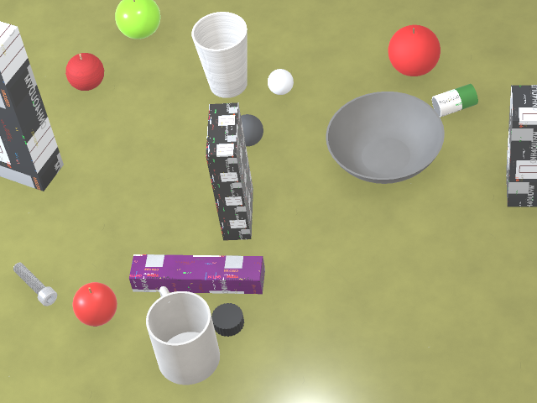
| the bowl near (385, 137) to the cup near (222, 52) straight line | 1 foot |
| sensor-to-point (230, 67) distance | 7 feet |
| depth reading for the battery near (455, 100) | 7 feet |
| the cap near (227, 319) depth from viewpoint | 6 feet |
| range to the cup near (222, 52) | 7 feet |
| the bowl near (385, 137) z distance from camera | 7 feet |
